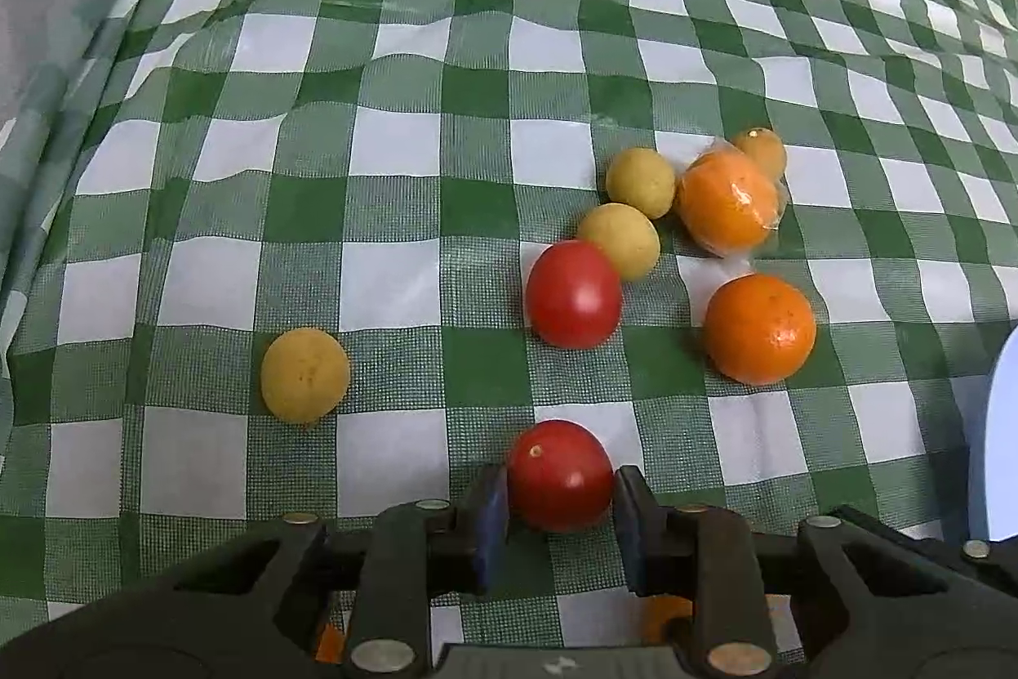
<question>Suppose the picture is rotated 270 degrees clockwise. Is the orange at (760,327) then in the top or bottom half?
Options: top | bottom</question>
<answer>top</answer>
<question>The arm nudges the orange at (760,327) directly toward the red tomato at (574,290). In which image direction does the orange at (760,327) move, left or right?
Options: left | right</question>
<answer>left</answer>
